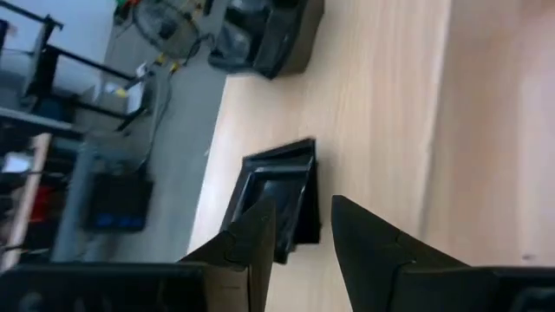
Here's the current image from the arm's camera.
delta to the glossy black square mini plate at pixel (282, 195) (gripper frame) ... 0.9 centimetres left, 2.8 centimetres down, 6.4 centimetres forward
